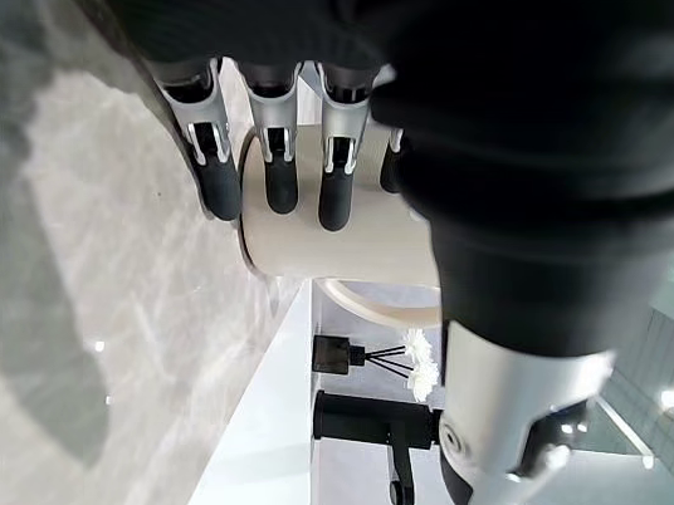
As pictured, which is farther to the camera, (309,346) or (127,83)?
(309,346)

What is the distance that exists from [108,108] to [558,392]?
0.380 ft

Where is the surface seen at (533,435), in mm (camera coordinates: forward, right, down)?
(85, 42, 39)

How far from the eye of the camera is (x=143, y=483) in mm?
118

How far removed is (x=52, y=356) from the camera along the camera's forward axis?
0.081m

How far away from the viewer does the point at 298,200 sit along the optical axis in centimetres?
19.6

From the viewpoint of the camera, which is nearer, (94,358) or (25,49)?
(25,49)

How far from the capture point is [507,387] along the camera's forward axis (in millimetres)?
81

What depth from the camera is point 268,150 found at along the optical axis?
155 millimetres

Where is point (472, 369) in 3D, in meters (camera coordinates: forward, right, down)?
(0.086, 0.029, 0.026)

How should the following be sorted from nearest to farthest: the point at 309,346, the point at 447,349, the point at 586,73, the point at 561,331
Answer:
the point at 586,73, the point at 561,331, the point at 447,349, the point at 309,346

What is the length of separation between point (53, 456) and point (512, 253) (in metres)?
0.100

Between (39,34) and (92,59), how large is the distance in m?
0.014

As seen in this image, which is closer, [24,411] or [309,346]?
[24,411]

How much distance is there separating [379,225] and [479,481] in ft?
0.395

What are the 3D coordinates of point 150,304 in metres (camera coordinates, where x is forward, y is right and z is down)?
(0.117, -0.055, 0.015)

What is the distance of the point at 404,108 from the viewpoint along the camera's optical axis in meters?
0.061

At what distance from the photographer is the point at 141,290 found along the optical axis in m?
0.112

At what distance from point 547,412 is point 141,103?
0.123 meters

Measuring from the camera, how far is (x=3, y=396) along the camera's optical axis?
0.070 m

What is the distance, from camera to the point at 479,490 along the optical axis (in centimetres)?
10.1

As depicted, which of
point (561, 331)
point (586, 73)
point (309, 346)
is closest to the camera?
point (586, 73)

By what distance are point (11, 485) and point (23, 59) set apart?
0.256ft
